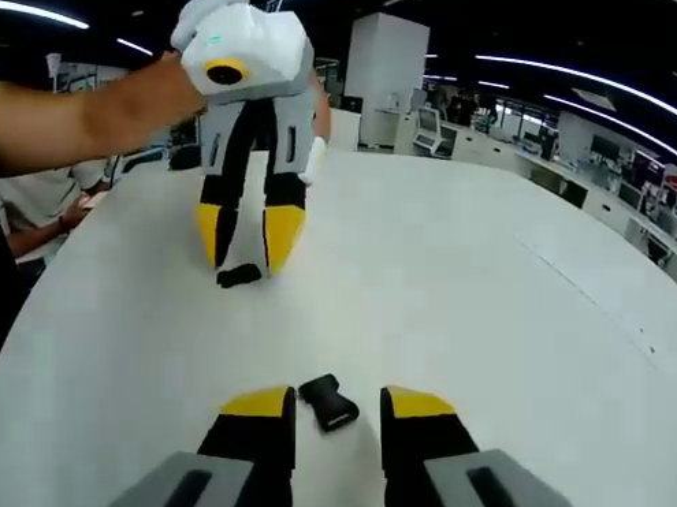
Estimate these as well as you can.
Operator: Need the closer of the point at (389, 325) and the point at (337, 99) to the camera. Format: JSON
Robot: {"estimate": "point at (389, 325)"}
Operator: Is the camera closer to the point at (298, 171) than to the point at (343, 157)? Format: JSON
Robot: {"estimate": true}
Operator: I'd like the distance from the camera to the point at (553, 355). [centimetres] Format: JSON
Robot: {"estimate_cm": 16.8}
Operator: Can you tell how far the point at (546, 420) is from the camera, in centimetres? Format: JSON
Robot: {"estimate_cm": 12.1}
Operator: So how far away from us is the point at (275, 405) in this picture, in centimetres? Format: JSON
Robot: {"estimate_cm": 9.3}
